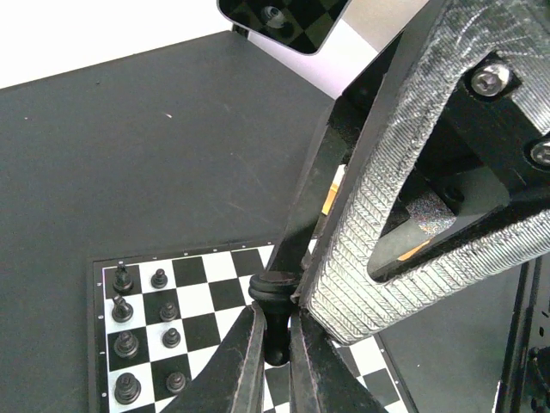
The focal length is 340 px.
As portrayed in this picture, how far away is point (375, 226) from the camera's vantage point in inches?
2.86

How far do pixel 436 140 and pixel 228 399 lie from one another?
0.362ft

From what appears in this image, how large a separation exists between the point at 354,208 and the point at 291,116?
0.546m

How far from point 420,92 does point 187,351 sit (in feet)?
0.966

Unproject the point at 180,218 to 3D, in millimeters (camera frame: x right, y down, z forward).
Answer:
(-113, 12, 397)

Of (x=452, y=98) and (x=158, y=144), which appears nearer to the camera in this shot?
(x=452, y=98)

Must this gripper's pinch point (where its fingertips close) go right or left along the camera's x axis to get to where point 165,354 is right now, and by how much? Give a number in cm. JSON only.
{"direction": "left", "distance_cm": 9.7}

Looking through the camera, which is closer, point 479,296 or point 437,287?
point 437,287

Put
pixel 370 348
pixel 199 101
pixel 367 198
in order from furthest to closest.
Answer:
pixel 199 101, pixel 370 348, pixel 367 198

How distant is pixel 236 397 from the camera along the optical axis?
53 millimetres

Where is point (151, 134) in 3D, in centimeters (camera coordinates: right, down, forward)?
(-17.3, -10.3, 46.6)

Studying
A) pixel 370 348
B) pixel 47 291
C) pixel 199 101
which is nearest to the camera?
pixel 47 291

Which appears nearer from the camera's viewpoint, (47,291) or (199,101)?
(47,291)

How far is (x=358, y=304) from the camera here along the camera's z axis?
7.3 centimetres

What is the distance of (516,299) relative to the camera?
0.483m

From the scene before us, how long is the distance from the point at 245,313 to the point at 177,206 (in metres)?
0.343

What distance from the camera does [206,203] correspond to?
423mm

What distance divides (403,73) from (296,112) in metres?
0.554

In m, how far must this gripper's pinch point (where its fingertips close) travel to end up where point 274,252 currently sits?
0.026

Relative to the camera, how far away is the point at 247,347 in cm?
6.7

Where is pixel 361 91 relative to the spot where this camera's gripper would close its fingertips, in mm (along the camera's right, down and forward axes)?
(31, -76, 28)

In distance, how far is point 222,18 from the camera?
2.402ft

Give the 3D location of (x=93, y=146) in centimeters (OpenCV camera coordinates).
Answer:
(-23.2, -7.9, 42.3)

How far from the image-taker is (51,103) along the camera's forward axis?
1.464 feet

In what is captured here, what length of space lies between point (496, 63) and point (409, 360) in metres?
0.376

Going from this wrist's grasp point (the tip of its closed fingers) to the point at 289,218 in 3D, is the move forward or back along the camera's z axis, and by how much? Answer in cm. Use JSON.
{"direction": "forward", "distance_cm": 2.0}

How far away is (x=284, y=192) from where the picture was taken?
1.558 feet
